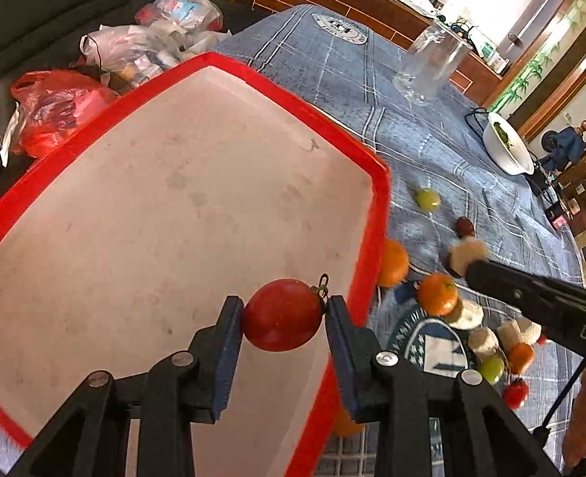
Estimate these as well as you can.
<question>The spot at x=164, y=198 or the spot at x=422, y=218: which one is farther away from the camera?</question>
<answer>My answer is the spot at x=422, y=218.</answer>
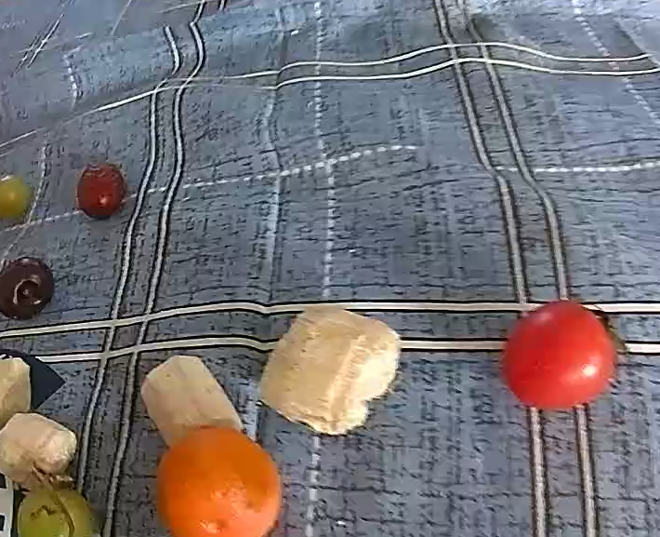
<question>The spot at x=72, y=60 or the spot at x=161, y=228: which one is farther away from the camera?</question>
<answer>My answer is the spot at x=72, y=60.</answer>
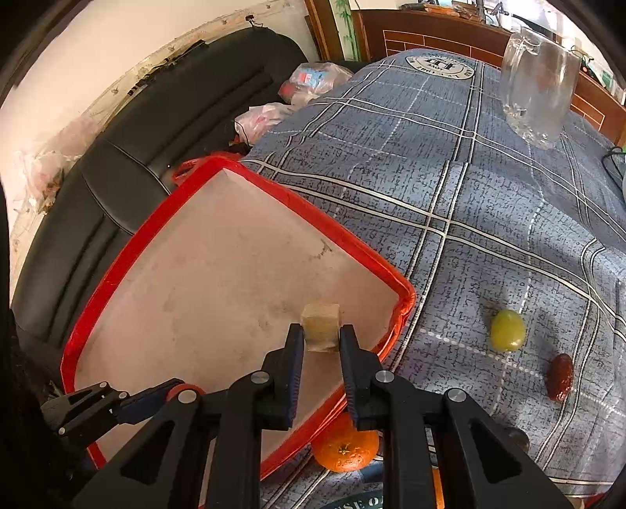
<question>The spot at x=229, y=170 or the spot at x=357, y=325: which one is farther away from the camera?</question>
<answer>My answer is the spot at x=229, y=170.</answer>
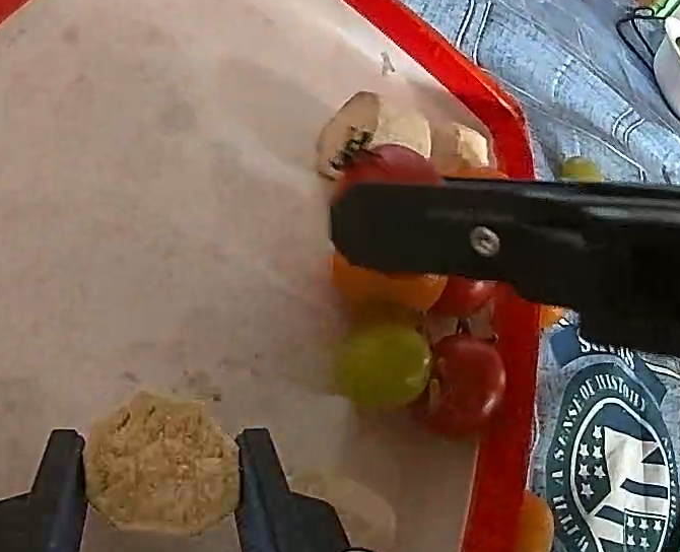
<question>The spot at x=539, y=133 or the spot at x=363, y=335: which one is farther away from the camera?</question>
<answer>My answer is the spot at x=539, y=133.</answer>
